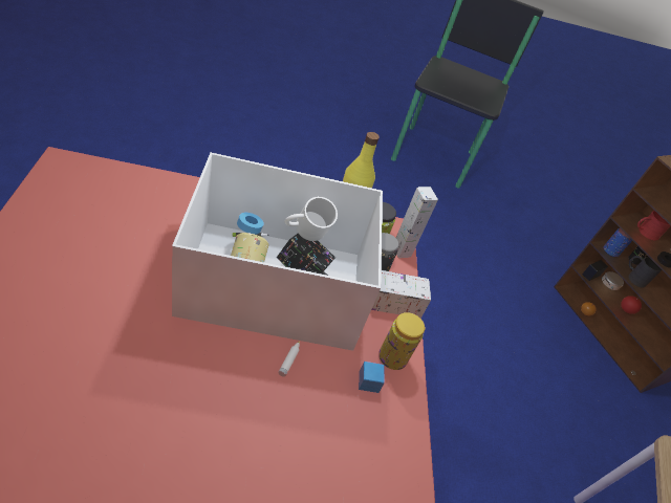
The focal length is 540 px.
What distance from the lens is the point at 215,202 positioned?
4.279ft

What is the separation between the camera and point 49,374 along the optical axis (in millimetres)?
1004

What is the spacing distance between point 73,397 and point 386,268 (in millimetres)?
715

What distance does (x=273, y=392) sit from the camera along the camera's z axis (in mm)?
1079

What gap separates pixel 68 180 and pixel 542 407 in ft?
5.868

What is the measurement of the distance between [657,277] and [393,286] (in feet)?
5.135

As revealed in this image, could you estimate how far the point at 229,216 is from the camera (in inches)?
52.47

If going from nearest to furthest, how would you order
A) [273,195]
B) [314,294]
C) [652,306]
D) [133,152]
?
[314,294], [273,195], [652,306], [133,152]

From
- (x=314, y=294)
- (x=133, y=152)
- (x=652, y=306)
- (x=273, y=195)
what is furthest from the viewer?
(x=133, y=152)

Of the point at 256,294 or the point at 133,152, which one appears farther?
the point at 133,152

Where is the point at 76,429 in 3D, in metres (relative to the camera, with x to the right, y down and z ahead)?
(-0.458, 0.313, 0.947)

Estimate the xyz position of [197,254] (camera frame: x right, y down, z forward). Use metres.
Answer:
(-0.258, 0.005, 1.005)

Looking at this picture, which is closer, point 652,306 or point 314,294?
point 314,294

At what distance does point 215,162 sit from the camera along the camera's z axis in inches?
48.01

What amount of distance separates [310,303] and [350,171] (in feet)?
1.256

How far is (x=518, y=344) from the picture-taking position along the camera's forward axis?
2234 mm

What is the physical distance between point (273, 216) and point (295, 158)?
149.9cm

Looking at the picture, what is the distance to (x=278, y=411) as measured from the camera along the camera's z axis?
1054 millimetres

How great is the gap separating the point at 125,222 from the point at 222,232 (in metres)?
0.232

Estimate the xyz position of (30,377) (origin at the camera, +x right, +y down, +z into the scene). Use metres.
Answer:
(-0.562, 0.233, 0.992)

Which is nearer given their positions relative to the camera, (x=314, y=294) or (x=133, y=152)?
(x=314, y=294)

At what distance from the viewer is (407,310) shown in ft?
4.192

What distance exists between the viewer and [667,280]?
2222 mm
